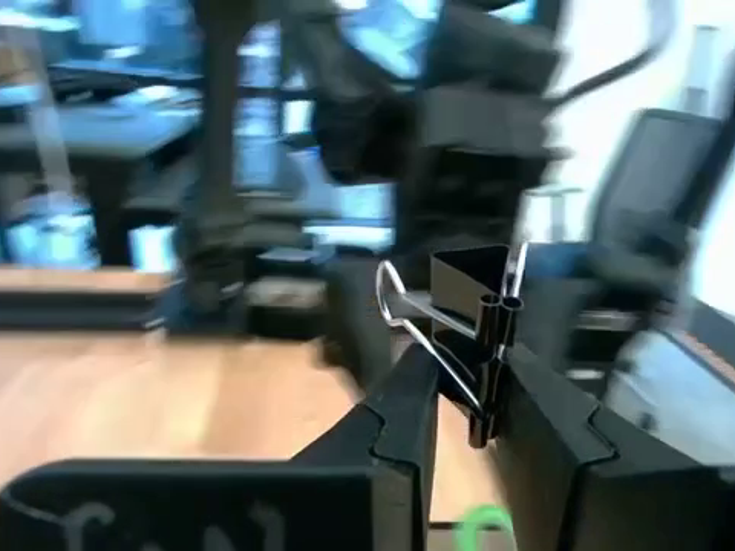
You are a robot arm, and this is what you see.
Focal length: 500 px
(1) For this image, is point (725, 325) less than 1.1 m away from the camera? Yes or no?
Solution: No.
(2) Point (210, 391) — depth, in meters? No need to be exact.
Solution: 0.53 m.
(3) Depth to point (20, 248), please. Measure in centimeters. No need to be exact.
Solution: 206 cm.
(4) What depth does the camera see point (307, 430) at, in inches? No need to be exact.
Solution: 19 in.
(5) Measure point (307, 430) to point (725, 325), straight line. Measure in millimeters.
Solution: 2619 mm.
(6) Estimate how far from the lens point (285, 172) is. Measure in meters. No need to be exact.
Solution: 1.06 m.
